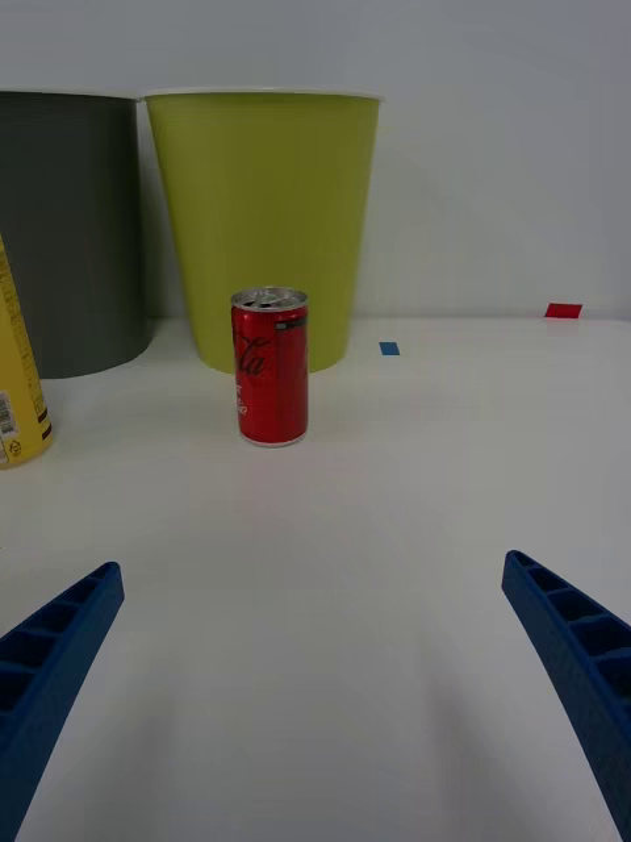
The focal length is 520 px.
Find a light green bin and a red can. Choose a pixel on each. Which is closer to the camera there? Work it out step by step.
Light green bin: at (239, 188), depth ≈ 38.9 cm
Red can: at (270, 334), depth ≈ 33.2 cm
Comparison: 33.2 < 38.9
Answer: red can
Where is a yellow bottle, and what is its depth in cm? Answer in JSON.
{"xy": [25, 425], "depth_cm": 34.3}
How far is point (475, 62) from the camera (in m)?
0.511
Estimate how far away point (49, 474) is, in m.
0.343
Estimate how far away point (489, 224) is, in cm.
59.5
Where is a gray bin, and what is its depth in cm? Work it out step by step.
Pixel: (69, 186)
Edge pixels: (63, 94), (79, 374)
Size in pixels = √((79 − 63)² + (374 − 94)²) = 280 px
True size ≈ 22.2 cm
Depth = focal length × true size / size in pixels = 520 × 22.2 / 280 = 41.2 cm
